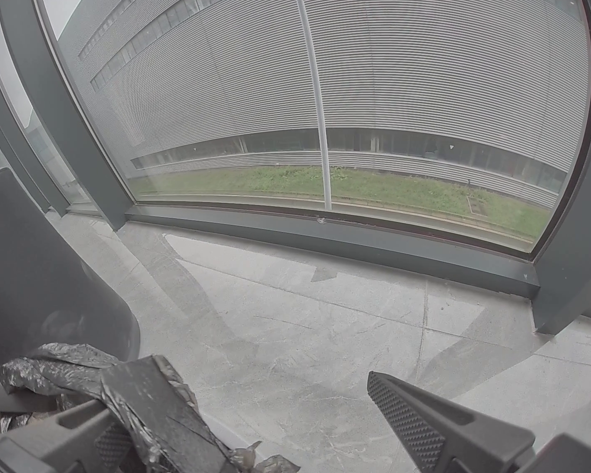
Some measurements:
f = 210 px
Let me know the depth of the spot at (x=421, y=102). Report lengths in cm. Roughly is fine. 31
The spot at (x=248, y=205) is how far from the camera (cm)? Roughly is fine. 62
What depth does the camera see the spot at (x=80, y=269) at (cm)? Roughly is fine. 27
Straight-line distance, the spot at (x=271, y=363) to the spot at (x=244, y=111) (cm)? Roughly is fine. 51
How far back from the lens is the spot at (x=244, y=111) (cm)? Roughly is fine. 43
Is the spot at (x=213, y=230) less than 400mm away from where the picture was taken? no
